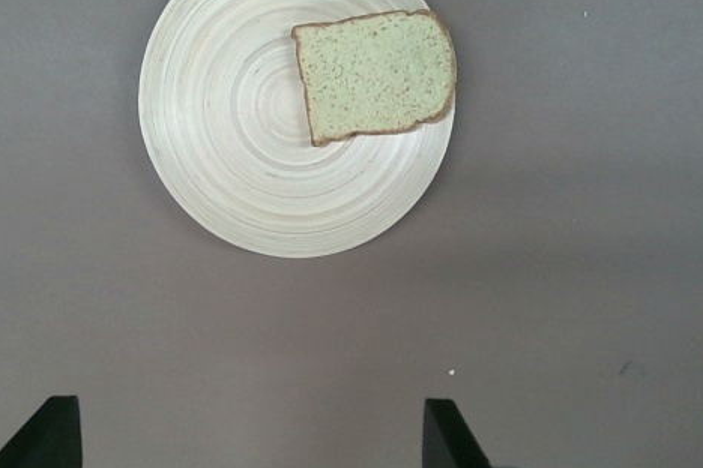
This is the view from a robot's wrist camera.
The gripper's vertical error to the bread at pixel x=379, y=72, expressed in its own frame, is 16.0 cm up.
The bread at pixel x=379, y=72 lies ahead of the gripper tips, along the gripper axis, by 39.4 cm.
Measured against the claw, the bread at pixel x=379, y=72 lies right.
